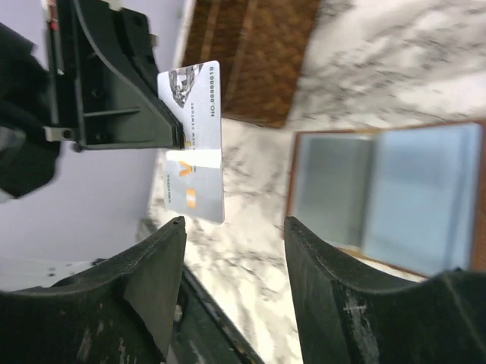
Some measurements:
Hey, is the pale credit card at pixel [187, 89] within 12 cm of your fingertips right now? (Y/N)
Y
